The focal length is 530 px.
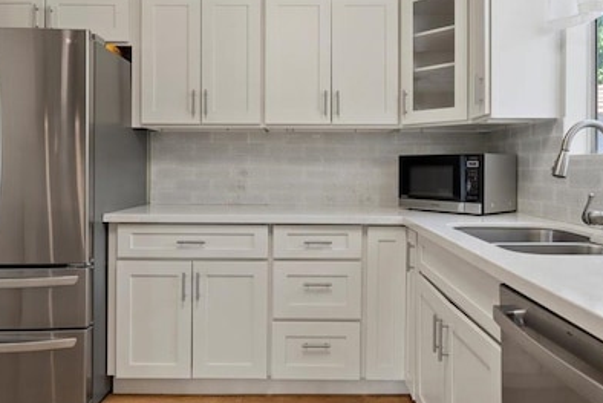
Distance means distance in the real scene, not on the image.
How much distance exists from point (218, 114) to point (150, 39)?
56 centimetres

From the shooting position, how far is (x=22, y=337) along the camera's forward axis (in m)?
2.41

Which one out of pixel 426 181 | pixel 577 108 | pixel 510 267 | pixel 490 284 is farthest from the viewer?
pixel 426 181

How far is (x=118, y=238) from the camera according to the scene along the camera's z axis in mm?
2620

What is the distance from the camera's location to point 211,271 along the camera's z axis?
8.65 ft

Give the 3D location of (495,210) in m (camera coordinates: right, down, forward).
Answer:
(0.96, 0.04, 2.59)

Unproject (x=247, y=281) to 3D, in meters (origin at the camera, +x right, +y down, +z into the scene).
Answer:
(-0.27, 0.39, 2.64)

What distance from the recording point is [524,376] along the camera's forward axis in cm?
118

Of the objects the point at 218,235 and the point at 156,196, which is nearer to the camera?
the point at 218,235

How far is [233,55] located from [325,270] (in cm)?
128

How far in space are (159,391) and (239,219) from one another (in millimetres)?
968

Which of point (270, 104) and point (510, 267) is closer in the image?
point (510, 267)

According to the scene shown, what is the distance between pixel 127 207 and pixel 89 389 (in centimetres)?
92

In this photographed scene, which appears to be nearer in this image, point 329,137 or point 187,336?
point 187,336

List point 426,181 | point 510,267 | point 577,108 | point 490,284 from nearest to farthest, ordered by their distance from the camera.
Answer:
point 510,267 < point 490,284 < point 577,108 < point 426,181

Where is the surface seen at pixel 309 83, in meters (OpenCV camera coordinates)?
(0.05, -0.66, 2.90)

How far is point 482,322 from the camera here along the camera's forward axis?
1.48 metres

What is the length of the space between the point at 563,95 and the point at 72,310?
7.95 ft

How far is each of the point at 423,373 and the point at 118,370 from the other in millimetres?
1470

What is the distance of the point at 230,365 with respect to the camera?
2.66 m

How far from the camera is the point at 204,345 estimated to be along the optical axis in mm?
2652

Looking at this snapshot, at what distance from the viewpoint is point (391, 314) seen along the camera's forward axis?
264 cm

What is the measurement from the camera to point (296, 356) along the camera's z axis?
105 inches
